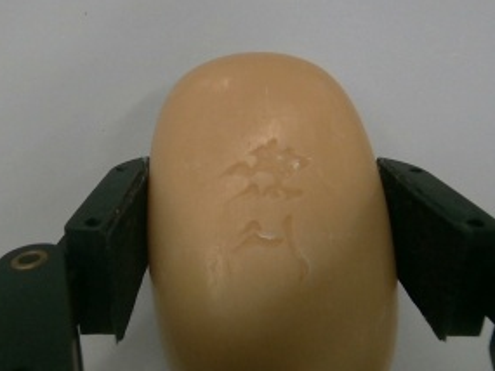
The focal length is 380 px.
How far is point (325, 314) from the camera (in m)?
0.07
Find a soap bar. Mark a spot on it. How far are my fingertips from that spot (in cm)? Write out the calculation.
Where the fingertips would meet: pixel (256, 188), depth ≈ 11.4 cm
Soap bar: pixel (273, 264), depth ≈ 7.3 cm
Ahead = object depth - fingertip depth = 7.3 - 11.4 = -4.1 cm
Right of the fingertips ≈ 0.0 cm
Down from the fingertips ≈ 1.2 cm
Distance = √(ahead² + right² + down²) = √((-4.1)² + 0.0² + 1.2²) = 4.3 cm
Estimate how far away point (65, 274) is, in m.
0.06
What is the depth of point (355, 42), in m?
0.14
